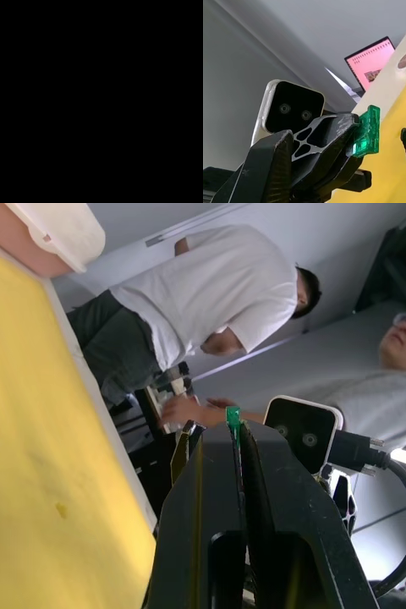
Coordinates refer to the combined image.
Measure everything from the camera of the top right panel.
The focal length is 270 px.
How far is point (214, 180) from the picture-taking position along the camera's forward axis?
0.14 m

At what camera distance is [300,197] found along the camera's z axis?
0.14m

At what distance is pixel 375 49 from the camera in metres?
1.04

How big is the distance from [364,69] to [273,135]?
111.7cm

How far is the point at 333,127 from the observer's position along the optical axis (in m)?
0.12

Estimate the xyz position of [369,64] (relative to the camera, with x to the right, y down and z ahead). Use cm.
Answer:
(27.8, -15.7, 112.3)

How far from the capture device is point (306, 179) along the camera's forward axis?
0.392 ft

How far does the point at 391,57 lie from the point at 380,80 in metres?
0.09

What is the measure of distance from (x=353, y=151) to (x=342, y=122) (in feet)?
0.04

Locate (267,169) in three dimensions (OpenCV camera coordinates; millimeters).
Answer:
(-9, 18, 69)

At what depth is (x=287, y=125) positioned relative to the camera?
20.5cm

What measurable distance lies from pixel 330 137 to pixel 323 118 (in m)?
0.01

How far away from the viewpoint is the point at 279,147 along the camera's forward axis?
0.08 meters

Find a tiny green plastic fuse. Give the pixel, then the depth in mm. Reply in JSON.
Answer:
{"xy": [366, 133], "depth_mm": 96}

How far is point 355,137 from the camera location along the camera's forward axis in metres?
0.10
